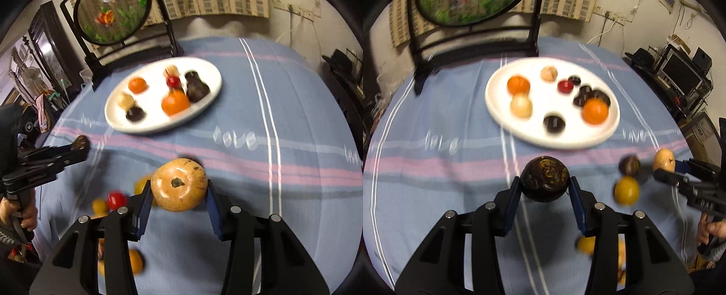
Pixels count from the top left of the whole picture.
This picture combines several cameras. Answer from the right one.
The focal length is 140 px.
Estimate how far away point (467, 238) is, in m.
0.120
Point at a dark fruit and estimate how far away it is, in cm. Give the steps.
Location: (544, 181)
Edges: (522, 171), (567, 188)
Size in the image = √((567 − 522)² + (188 − 171)²) = 48 px
True size ≈ 4.0 cm
Depth = focal length × true size / size in the image = 140 × 4.0 / 48 = 11.7 cm
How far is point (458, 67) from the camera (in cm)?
29.4
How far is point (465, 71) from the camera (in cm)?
28.3
